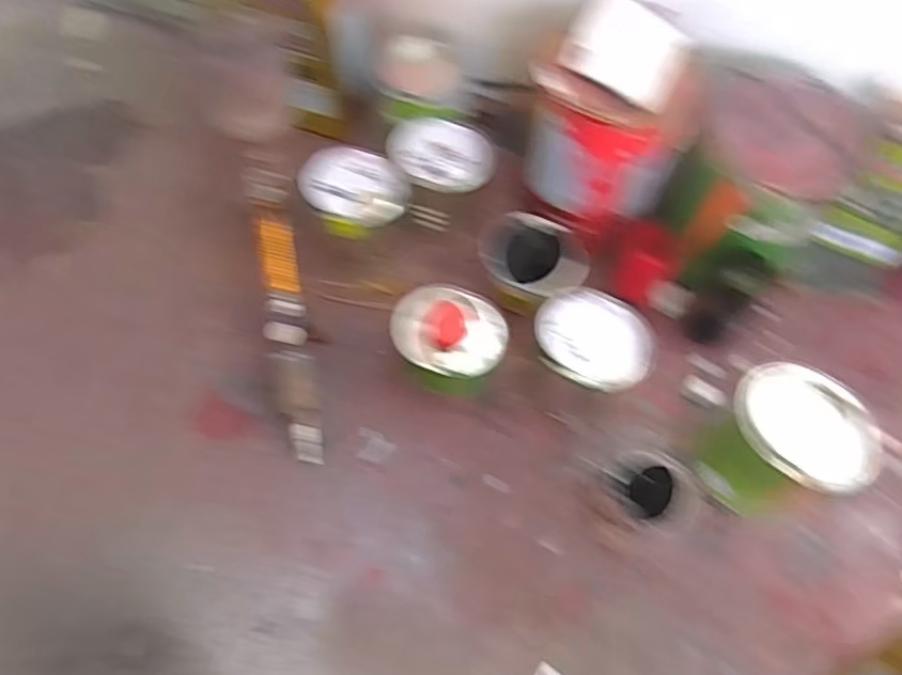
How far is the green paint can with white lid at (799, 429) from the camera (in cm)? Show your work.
Opposite edges: (693, 454), (883, 454)
Actual span ≈ 18.5 cm
Span in pixels = 883 − 693 = 190 px
Focal length ≈ 660 px
Depth = focal length × actual span / span in pixels = 660 × 18.5 / 190 = 64.3 cm
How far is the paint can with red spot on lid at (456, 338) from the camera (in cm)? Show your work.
Opposite edges: (390, 338), (509, 338)
Actual span ≈ 12.8 cm
Span in pixels = 509 − 390 = 119 px
Depth = focal length × actual span / span in pixels = 660 × 12.8 / 119 = 71.0 cm
